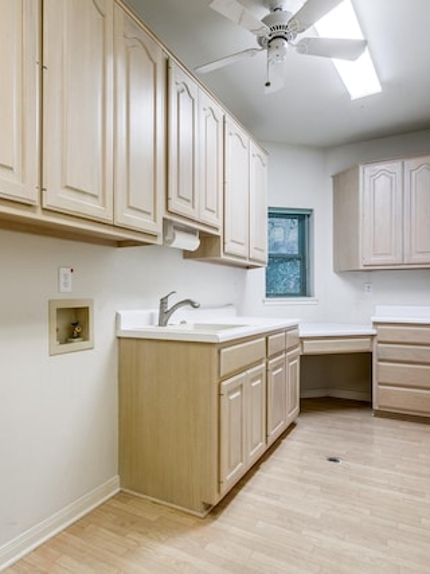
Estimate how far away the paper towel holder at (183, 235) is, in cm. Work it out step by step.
Opposite edges: (162, 235), (199, 235)
Real span ≈ 22.9 cm
Span in the image = 199 - 162 = 37 px
Focal length ≈ 380 px
Depth = focal length · real span / span in the image = 380 · 22.9 / 37 = 235.2 cm
